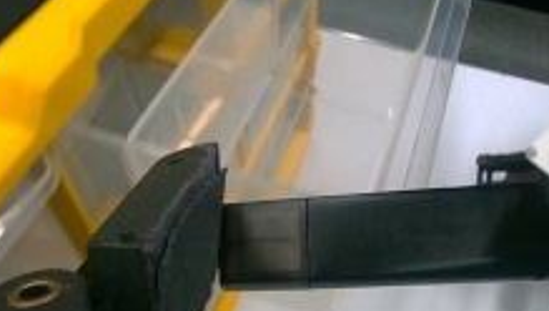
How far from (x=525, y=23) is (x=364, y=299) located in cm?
129.4

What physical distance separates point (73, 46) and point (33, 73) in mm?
13

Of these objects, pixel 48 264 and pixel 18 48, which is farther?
pixel 48 264

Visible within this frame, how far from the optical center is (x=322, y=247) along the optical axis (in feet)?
0.285

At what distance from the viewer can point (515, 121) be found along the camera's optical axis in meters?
0.535

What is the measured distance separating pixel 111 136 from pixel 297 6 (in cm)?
12.4

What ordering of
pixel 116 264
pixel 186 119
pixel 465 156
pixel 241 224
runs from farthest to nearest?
pixel 465 156, pixel 186 119, pixel 241 224, pixel 116 264

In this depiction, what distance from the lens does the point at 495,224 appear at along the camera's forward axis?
82 mm

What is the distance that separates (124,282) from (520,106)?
1.830 ft

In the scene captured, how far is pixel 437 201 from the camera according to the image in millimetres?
85

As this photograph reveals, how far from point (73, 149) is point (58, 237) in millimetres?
43

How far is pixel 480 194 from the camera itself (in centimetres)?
8.4

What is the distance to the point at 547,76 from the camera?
52.23 inches

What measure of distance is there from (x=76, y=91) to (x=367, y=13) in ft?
0.435

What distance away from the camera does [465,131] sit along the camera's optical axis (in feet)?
1.728

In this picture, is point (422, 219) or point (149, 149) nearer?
point (422, 219)

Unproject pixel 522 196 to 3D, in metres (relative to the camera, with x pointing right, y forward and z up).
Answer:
(0.040, 0.083, -0.007)

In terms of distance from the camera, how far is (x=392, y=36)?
237 mm

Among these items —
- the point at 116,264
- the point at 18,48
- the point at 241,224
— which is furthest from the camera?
the point at 18,48

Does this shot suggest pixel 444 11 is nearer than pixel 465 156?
Yes

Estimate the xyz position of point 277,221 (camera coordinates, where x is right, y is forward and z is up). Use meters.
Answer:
(0.001, 0.092, -0.011)

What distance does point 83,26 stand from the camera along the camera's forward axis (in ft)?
0.486

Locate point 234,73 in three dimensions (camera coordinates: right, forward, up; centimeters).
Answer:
(-1.5, 21.0, 3.1)
